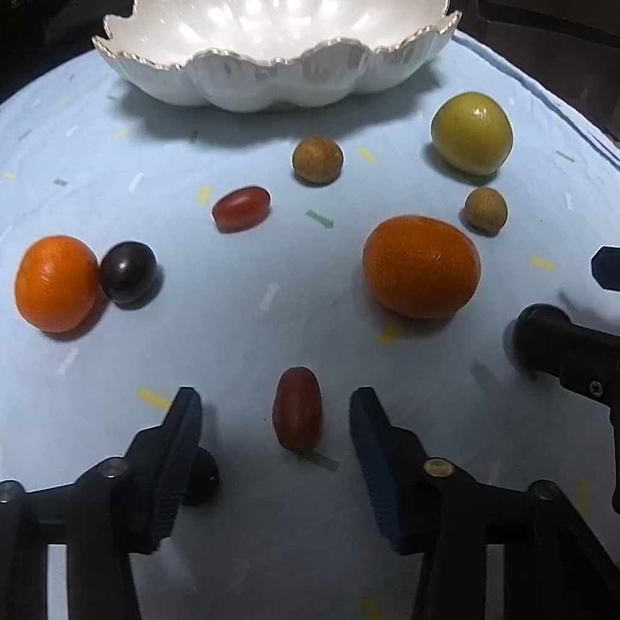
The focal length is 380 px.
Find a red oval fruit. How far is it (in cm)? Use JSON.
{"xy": [240, 209], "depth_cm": 17.6}
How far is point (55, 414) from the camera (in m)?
0.140
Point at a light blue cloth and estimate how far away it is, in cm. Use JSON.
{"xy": [280, 580], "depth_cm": 10.3}
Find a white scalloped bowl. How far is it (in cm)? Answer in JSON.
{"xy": [301, 36], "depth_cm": 30.0}
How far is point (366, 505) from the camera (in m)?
0.115
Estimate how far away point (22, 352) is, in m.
0.157
